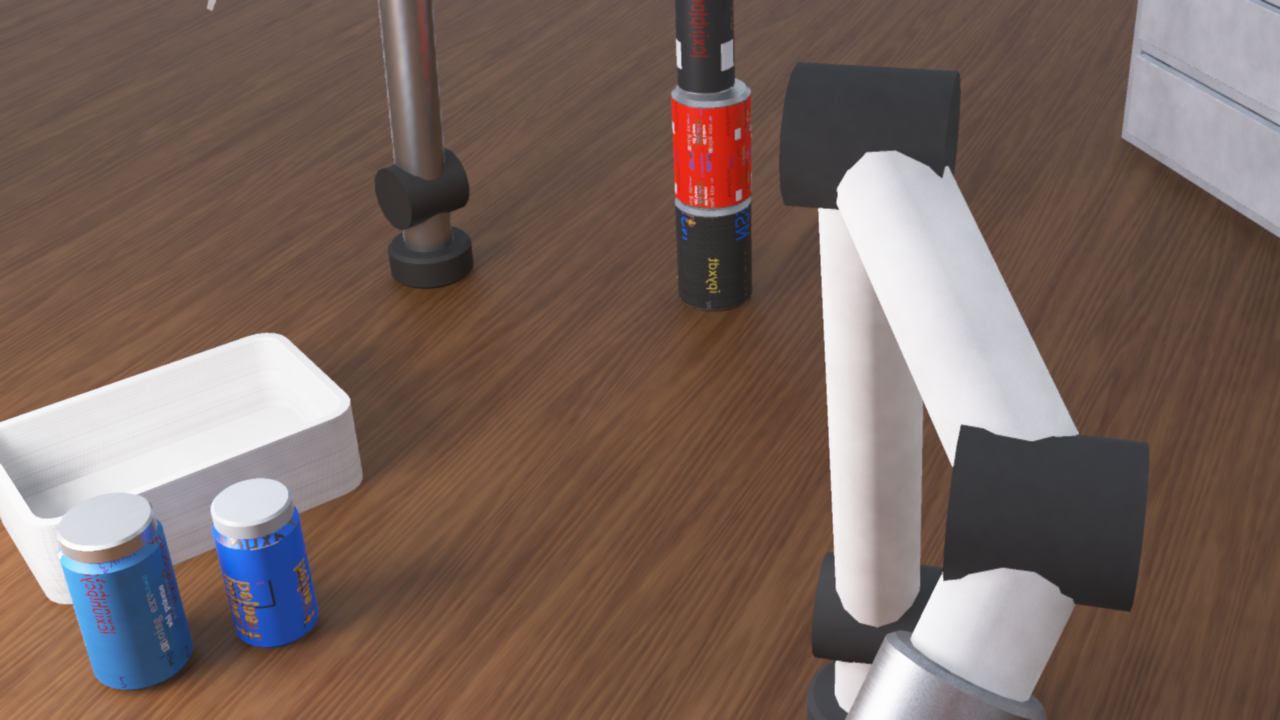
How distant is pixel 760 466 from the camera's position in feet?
4.263

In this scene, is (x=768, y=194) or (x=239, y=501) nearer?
(x=239, y=501)

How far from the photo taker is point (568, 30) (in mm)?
2260

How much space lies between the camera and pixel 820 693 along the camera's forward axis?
1.016 metres

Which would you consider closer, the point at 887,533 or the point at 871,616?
the point at 887,533

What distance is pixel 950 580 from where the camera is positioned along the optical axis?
61.8cm

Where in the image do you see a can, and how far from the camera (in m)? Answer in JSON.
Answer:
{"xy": [712, 148], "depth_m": 1.434}

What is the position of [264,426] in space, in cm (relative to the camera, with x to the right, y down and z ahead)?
(-33.5, 5.9, 138.3)

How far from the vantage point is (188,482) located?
1.199 metres

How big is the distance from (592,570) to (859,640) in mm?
296

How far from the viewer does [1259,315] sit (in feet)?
4.831

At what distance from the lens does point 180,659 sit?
1.106 m

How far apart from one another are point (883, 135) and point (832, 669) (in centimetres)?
47.0

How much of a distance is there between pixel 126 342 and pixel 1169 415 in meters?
0.985

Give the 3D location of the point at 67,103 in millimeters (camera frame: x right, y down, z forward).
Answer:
(-776, -348, 2102)

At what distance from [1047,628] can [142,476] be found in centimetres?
92.6

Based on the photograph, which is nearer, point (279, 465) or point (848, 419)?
point (848, 419)

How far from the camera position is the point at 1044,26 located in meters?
2.180
